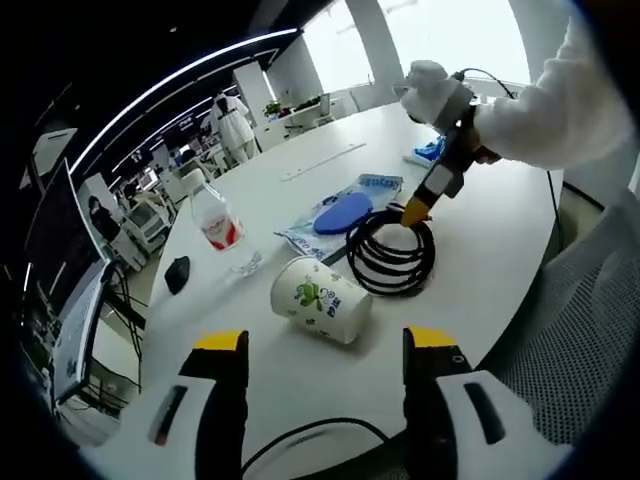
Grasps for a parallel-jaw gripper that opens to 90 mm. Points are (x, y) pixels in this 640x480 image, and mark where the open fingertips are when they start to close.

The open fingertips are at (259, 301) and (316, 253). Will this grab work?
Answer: No

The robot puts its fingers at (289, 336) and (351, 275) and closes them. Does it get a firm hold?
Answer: Yes

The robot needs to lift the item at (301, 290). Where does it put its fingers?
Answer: [[282, 329], [359, 280]]

